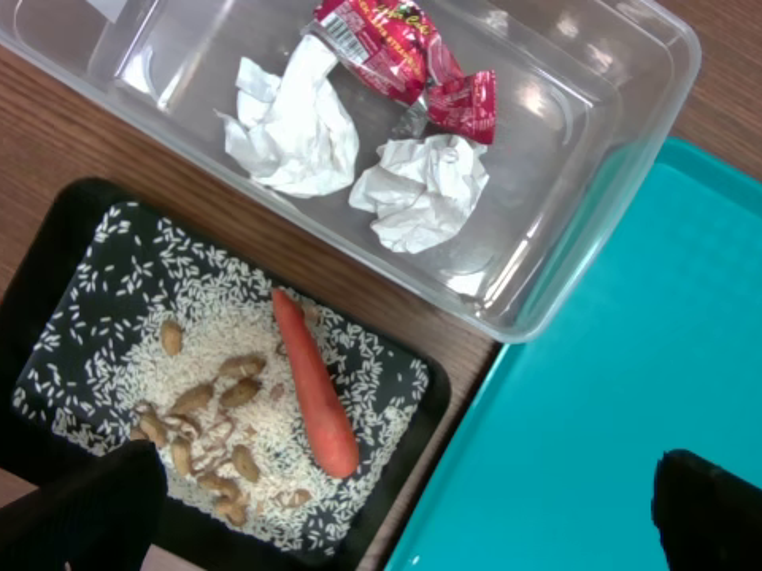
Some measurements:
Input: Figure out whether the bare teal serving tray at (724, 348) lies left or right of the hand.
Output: Right
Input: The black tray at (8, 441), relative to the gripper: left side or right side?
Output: Left
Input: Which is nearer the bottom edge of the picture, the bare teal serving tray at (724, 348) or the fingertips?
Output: The fingertips
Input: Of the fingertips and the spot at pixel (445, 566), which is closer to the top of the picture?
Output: The fingertips
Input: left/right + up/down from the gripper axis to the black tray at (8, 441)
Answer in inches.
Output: Left by 10.7 in and down by 6.8 in
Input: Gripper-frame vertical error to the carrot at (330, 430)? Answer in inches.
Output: Down by 6.1 in
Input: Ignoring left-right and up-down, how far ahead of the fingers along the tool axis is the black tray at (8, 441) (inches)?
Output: 7.5 in
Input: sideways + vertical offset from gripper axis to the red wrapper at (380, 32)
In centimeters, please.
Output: Left by 2.0 cm and up by 7.4 cm
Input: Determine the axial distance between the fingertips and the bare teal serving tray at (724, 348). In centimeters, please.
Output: 24.1 cm
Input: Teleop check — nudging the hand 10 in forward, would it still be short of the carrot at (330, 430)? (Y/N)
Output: N
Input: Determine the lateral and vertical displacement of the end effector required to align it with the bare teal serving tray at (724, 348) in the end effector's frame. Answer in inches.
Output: Right by 8.8 in and down by 5.1 in
